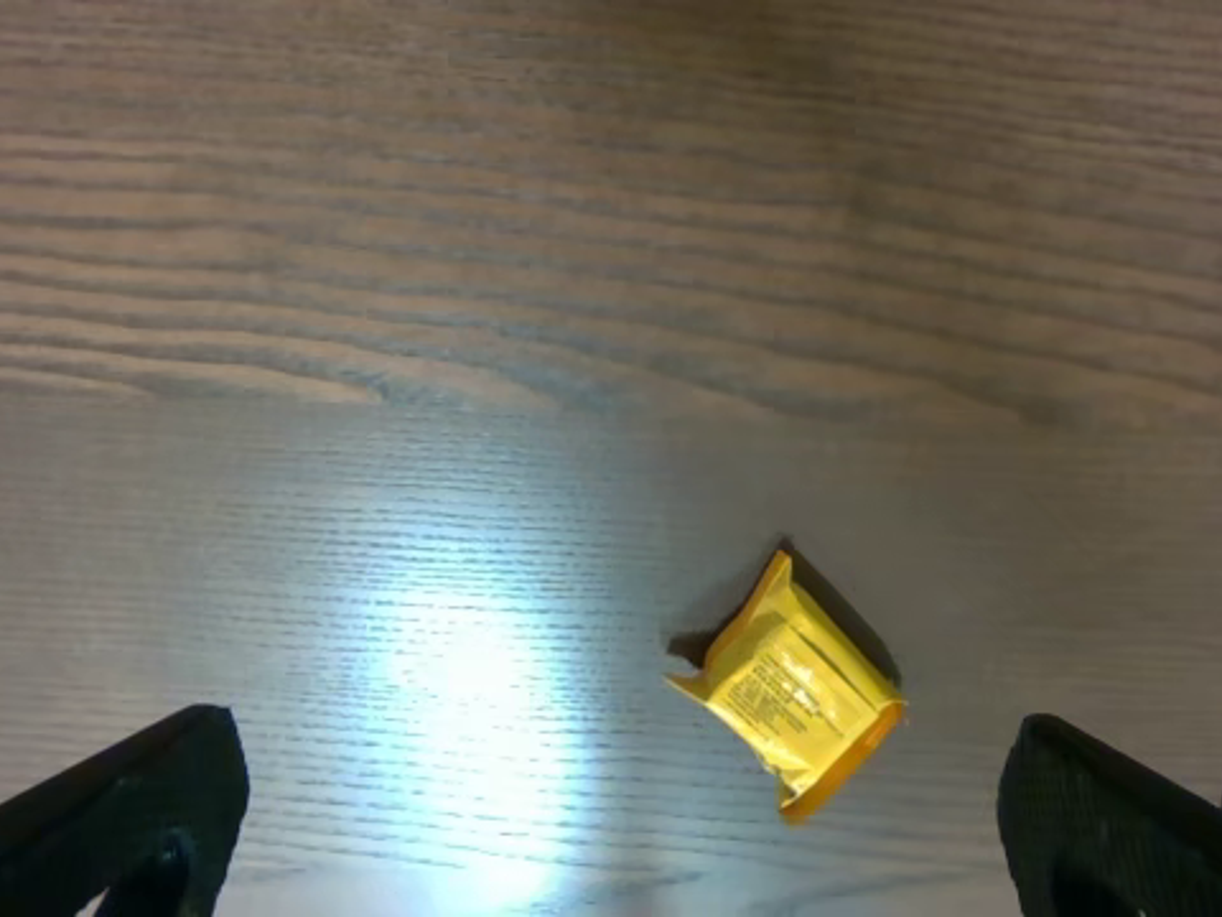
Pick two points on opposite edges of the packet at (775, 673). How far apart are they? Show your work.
Physical size ≈ 6.6 cm
Opposite edges: (731, 620), (855, 768)
Apparent size = √((855 - 731)² + (768 - 620)²) = 193 px
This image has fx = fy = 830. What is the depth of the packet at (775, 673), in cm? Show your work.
Depth = focal length · physical size / apparent size = 830 · 6.6 / 193 = 28.4 cm
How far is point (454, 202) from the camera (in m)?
0.263
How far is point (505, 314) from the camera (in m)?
0.272
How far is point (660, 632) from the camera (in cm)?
29.9
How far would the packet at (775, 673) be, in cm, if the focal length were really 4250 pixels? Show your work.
Depth = focal length · physical size / apparent size = 4250 · 6.6 / 193 = 145.3 cm
